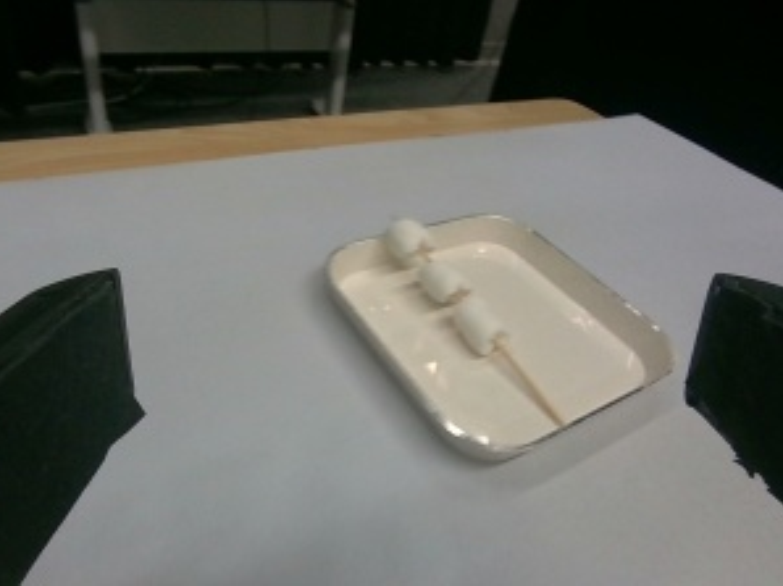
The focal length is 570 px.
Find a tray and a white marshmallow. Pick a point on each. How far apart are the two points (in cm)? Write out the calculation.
Tray: pixel (592, 350), depth ≈ 31.2 cm
White marshmallow: pixel (479, 327), depth ≈ 29.6 cm
Gap across the image ≈ 6.7 cm
Depth gap = 31.2 - 29.6 = 1.6 cm
Distance = sqrt(gap across the image^2 + depth gap^2) = sqrt(6.7^2 + 1.6^2) = 6.9 cm
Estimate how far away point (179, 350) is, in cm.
27.3
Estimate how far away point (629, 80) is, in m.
1.090
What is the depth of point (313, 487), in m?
0.227
